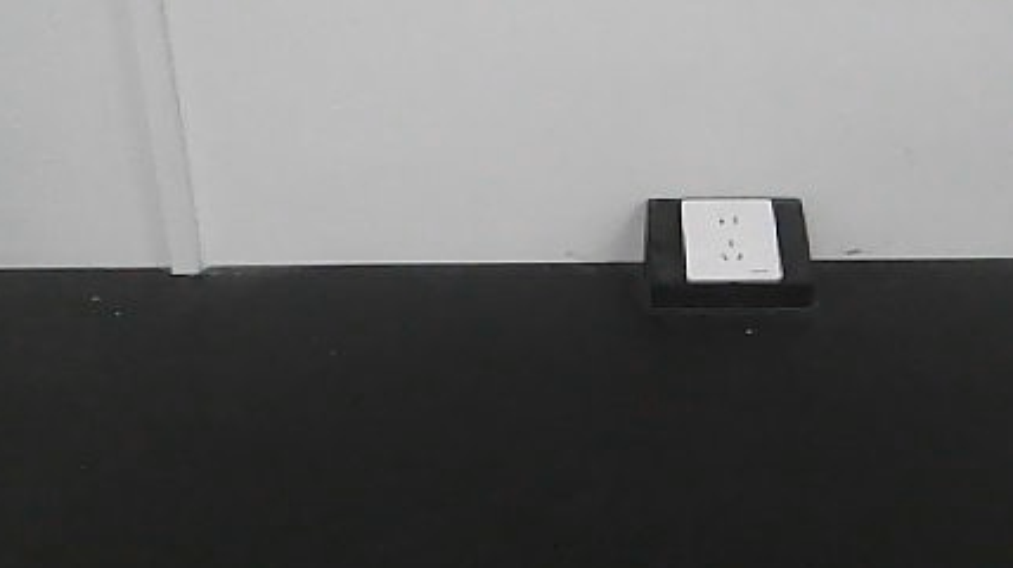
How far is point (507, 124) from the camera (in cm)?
106.8
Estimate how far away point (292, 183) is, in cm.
107.8
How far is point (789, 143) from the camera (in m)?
1.077
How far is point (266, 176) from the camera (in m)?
1.074
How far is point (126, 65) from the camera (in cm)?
103.9
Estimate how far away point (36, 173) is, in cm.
108.5
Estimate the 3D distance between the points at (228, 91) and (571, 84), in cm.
30.7
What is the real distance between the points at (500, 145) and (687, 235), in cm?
19.1
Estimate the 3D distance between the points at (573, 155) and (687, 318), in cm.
18.5
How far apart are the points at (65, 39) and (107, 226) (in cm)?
18.1
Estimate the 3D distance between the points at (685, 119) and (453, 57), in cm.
21.8
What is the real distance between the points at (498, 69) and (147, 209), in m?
0.361
